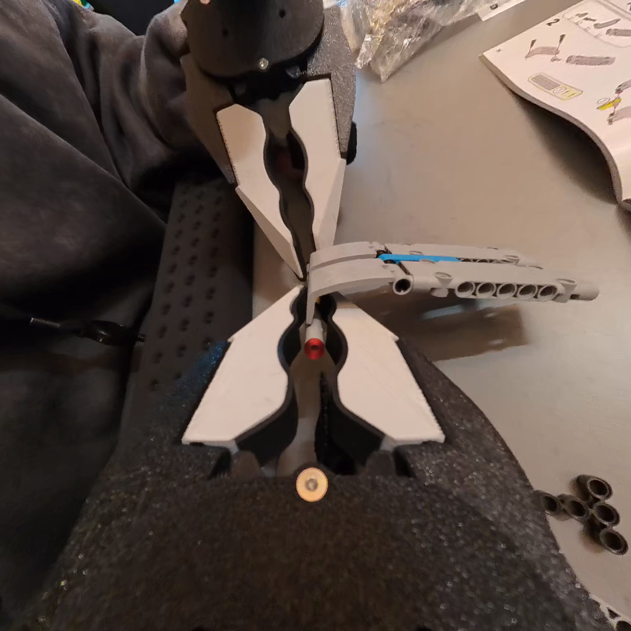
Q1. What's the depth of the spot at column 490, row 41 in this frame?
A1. 0.224 meters

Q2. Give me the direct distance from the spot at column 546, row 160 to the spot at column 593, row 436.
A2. 0.159 meters

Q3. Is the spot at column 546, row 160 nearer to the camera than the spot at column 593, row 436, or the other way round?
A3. the spot at column 593, row 436

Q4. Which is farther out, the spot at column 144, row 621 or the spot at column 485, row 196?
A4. the spot at column 485, row 196

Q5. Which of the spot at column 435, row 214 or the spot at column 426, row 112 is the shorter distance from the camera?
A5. the spot at column 435, row 214

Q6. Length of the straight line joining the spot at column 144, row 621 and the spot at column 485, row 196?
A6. 0.225 meters

